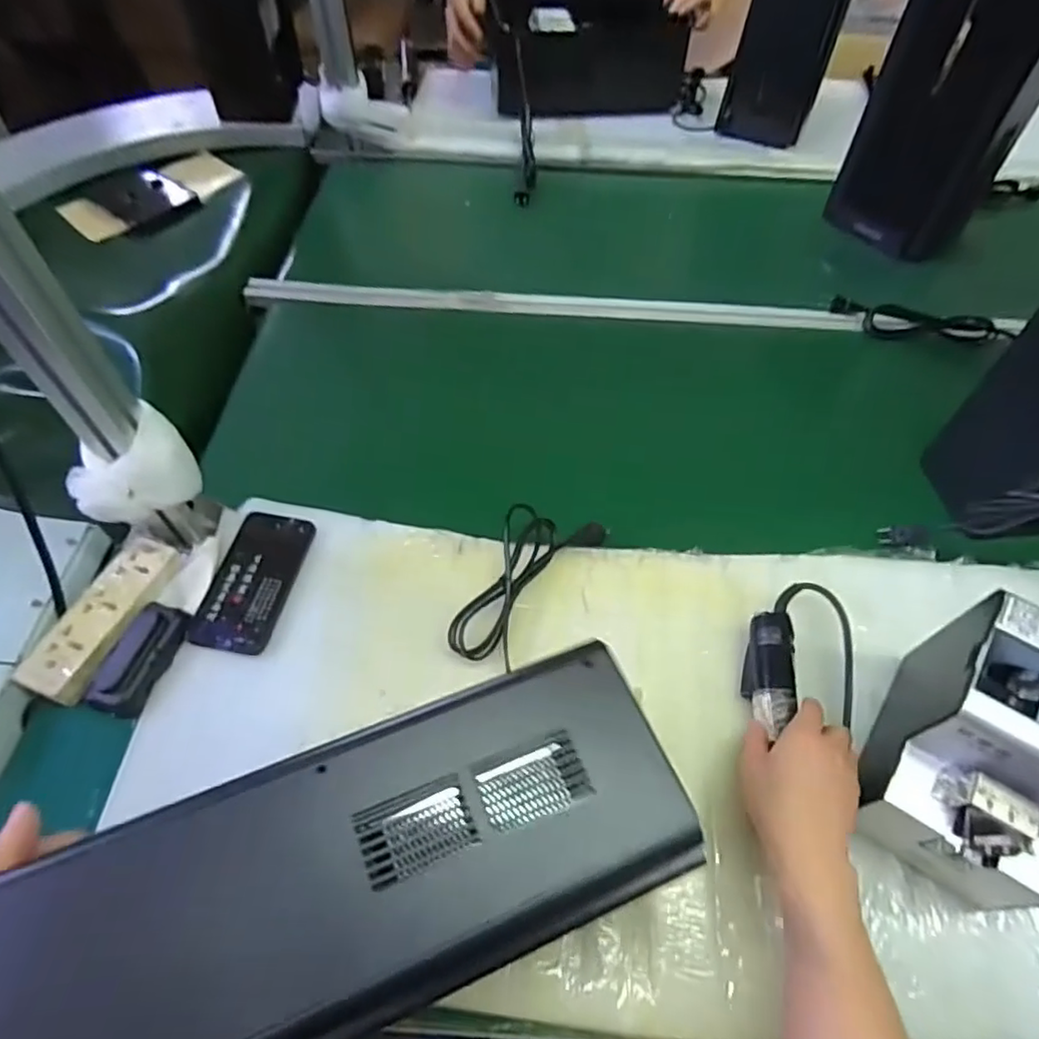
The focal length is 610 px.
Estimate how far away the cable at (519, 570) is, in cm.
61.0
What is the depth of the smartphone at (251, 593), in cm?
60.8
